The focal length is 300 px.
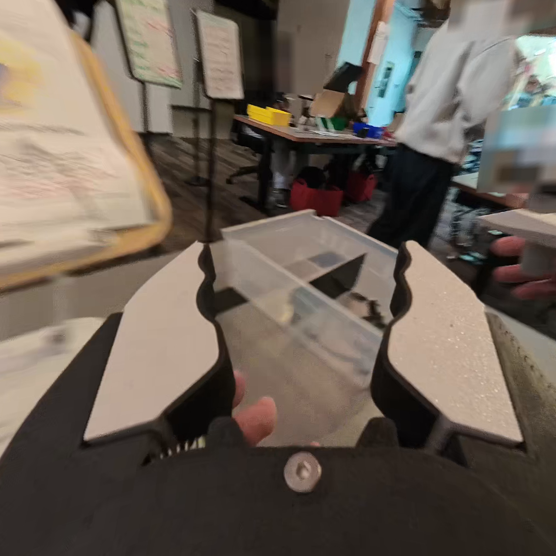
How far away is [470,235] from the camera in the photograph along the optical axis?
9.452ft

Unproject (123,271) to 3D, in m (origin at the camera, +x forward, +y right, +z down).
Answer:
(0.503, -0.244, -0.012)

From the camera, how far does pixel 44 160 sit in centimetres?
24.6

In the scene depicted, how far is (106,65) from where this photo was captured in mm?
3574

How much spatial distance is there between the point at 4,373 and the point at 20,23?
319 mm

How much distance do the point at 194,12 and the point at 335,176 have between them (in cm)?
221.8

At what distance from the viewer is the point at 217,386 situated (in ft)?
0.24

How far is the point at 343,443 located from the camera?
1.031 feet

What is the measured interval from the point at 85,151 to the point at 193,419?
283 millimetres

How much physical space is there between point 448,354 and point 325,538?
48 millimetres

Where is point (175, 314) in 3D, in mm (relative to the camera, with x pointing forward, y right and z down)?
(89, -29, 10)

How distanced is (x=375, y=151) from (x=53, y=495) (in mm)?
3562

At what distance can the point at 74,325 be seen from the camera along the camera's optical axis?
39.6cm

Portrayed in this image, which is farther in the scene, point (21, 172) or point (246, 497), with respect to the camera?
point (21, 172)

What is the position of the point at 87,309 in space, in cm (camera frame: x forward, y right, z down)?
(42.7, -25.2, 3.9)

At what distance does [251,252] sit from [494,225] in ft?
0.94

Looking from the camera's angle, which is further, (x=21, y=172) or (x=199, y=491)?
(x=21, y=172)

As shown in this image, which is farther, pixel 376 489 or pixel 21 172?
pixel 21 172

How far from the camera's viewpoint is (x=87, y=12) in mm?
1269

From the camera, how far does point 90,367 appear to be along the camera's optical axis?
0.249 ft

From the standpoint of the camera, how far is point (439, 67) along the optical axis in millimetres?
1125
